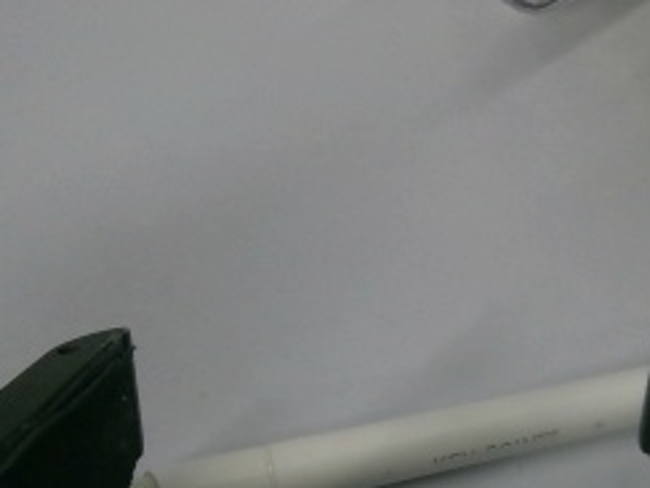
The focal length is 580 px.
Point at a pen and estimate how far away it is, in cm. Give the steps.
Location: (379, 454)
Endpoints: (380, 422), (393, 485)
Span in pixels = sqrt((393 - 380)^2 + (485 - 422)^2) = 64 px
True span: about 1.3 cm
Depth = focal length * true span / span in pixels = 580 * 1.3 / 64 = 11.8 cm
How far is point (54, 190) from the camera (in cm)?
16.0
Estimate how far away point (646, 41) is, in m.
0.209
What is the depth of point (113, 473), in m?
0.082
